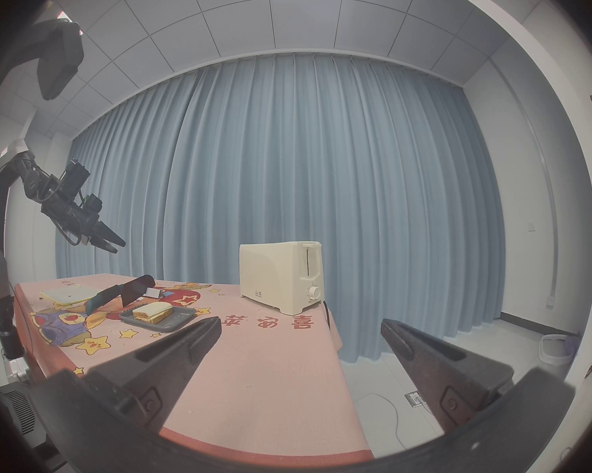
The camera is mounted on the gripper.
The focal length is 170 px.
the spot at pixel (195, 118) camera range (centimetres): 123.9
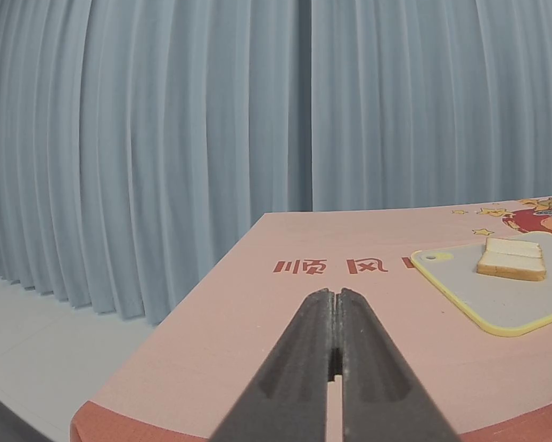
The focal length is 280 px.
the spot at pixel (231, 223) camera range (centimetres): 126.3
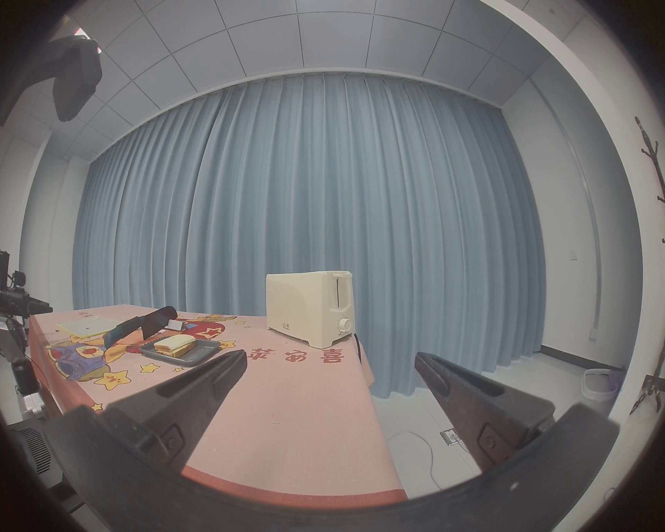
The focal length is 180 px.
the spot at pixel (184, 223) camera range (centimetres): 113.7
